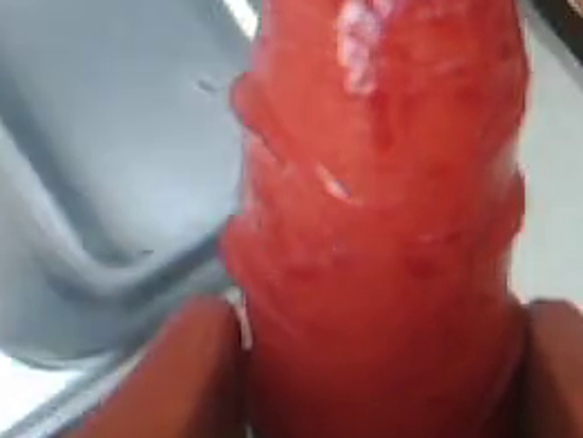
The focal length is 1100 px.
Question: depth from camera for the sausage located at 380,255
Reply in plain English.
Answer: The depth is 9 centimetres.

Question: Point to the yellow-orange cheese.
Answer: I don't see the yellow-orange cheese anywhere in the frame.

